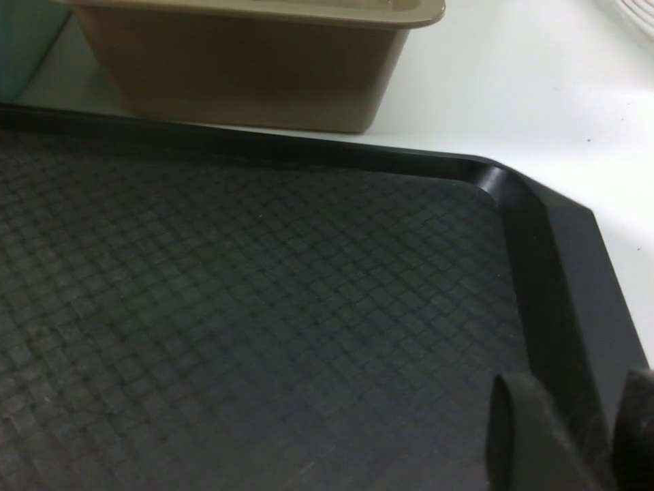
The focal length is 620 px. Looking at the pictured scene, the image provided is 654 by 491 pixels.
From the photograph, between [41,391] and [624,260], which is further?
[624,260]

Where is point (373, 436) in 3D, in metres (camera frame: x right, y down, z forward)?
(0.018, 0.073, 0.234)

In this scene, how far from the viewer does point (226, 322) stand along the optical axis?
272 mm

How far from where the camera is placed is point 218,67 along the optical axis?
373 mm

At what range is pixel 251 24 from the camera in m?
0.343

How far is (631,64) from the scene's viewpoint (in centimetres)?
52.6

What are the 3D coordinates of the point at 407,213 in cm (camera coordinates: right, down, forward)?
(4.5, -1.8, 33.9)

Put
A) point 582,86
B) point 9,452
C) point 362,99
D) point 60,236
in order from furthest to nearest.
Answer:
1. point 582,86
2. point 362,99
3. point 60,236
4. point 9,452

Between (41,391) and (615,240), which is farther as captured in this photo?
(615,240)

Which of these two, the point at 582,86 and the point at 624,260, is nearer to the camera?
the point at 624,260

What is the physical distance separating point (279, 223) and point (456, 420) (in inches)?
5.46

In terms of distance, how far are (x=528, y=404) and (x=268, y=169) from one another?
28.5 centimetres

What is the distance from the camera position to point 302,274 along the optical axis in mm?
297

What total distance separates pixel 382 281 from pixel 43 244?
0.162 meters

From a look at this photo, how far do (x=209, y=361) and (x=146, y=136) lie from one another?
0.175 m

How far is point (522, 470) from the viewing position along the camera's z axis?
81 millimetres

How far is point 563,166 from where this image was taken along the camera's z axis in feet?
1.315

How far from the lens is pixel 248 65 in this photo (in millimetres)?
370

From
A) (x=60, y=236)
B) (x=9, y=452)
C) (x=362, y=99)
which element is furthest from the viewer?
(x=362, y=99)

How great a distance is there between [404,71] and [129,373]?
33.6 centimetres

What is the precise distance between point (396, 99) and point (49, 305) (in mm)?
283

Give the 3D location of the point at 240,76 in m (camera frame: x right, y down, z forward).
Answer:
(-0.052, -0.102, 0.378)

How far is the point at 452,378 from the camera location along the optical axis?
0.844ft
